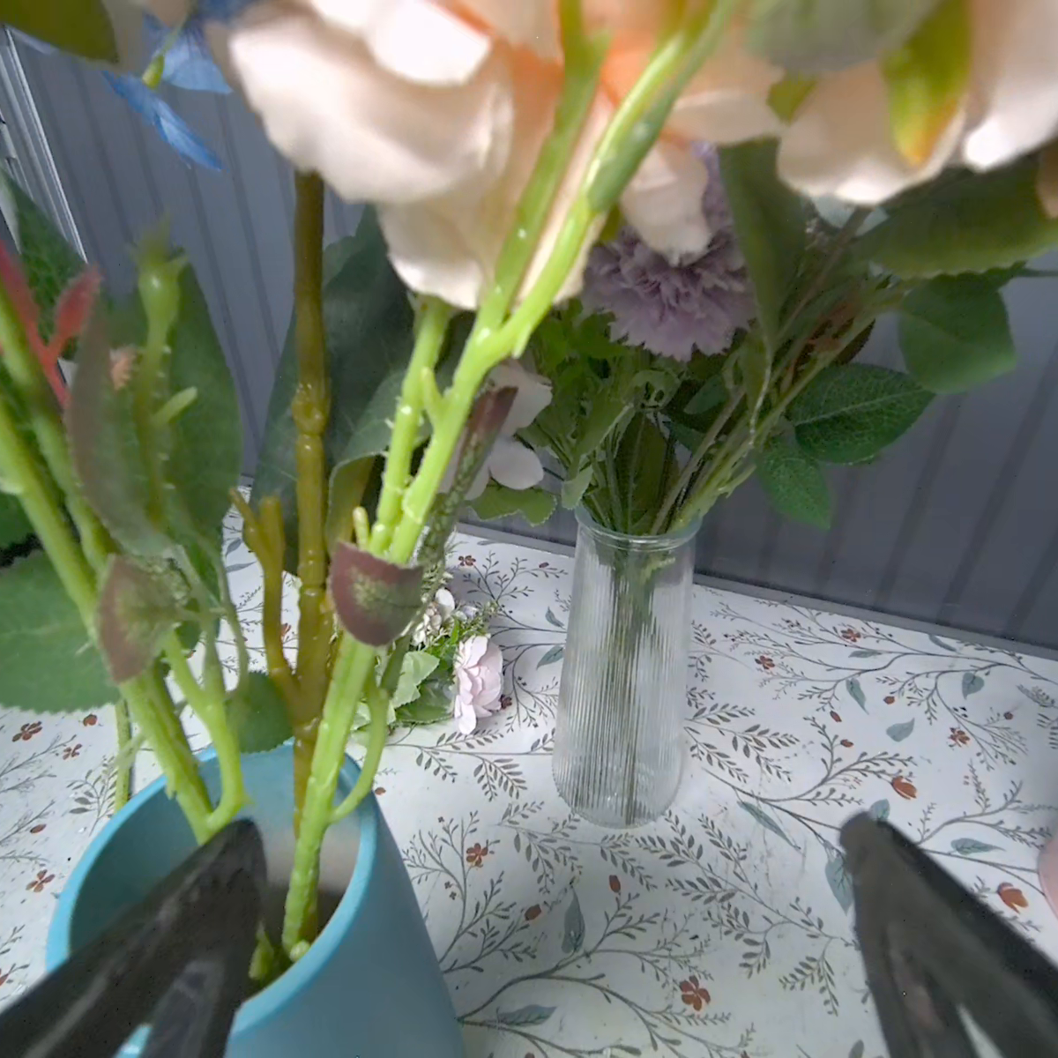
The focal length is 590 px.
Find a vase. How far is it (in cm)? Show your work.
Position in the image: (620, 743)
Endpoints: (563, 664), (687, 676)
Span in pixels = √((687 − 563)² + (676 − 664)²) = 125 px
Actual span ≈ 7.4 cm
Depth = focal length × actual span ÷ span in pixels = 590 × 7.4 ÷ 125 = 34.9 cm
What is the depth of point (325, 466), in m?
0.139
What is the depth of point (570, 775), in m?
0.385
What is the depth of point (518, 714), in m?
0.454
